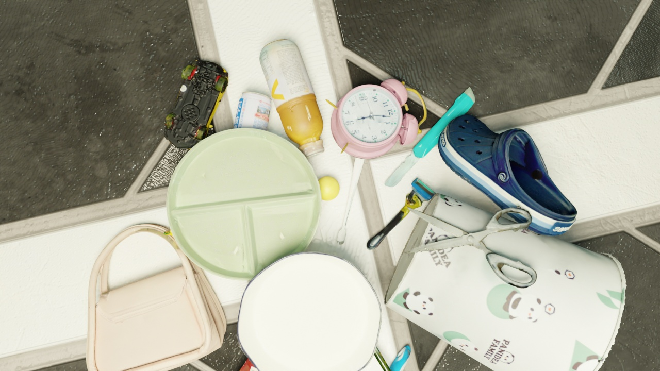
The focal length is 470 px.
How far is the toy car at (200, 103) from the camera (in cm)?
77.2
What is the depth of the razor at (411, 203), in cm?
77.7
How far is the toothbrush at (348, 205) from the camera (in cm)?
78.3
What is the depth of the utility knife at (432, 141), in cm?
79.1
